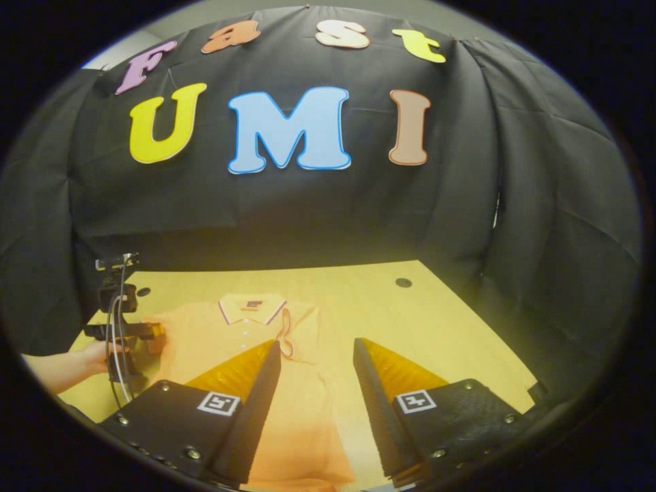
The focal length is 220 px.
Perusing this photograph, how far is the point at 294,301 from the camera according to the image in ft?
1.78

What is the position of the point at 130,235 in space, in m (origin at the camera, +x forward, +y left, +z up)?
(0.541, 0.705, 0.052)

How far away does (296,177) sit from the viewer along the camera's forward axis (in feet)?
1.92

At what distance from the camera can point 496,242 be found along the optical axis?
2.022 ft

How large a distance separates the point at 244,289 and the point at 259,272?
0.10 metres

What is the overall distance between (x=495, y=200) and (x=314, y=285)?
74.5cm

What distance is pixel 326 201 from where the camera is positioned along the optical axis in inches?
24.94

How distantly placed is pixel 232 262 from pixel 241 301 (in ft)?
0.66

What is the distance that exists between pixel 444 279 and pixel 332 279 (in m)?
0.47

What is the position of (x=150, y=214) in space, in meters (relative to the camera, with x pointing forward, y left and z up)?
(0.534, 0.579, 0.123)

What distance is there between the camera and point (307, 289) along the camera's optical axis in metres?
0.60

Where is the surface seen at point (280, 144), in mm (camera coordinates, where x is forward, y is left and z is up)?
(533, 127, 320)

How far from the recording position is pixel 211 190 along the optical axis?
553mm

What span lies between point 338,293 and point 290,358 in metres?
0.27

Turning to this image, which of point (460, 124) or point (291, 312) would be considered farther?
point (460, 124)

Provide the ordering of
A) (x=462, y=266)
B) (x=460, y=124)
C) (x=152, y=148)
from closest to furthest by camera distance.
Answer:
1. (x=152, y=148)
2. (x=460, y=124)
3. (x=462, y=266)

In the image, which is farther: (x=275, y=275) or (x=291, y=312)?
(x=275, y=275)

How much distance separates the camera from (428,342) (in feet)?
1.33

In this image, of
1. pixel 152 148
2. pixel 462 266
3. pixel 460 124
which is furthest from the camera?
pixel 462 266

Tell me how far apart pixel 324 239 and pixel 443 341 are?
0.48m

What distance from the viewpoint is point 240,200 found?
22.98 inches

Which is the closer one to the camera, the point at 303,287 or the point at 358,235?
the point at 303,287

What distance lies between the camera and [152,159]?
1.483 feet
